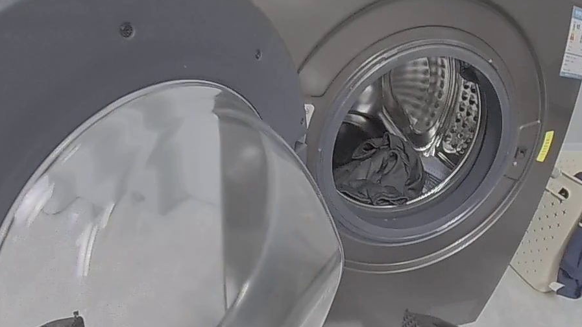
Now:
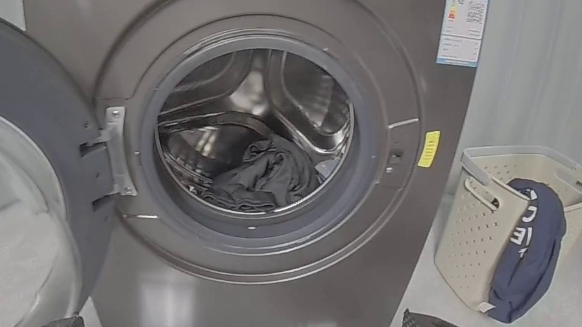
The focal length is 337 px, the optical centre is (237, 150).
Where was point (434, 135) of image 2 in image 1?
[549, 134]
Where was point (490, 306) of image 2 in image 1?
[560, 285]
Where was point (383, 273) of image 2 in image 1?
[492, 256]
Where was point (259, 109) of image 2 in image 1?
[366, 109]
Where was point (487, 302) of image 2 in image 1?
[556, 282]
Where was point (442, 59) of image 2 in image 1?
[563, 72]
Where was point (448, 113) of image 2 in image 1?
[560, 117]
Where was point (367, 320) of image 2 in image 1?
[471, 303]
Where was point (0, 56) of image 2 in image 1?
[266, 44]
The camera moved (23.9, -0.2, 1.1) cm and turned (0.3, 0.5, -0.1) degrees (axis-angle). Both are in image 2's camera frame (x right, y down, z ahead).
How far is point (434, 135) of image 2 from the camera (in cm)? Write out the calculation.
Match in image 1: (549, 134)
Lens distortion: too large to triangulate
Depth ≈ 42.2 cm
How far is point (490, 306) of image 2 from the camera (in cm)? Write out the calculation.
Match in image 1: (560, 285)
Lens distortion: too large to triangulate
Depth ≈ 59.5 cm
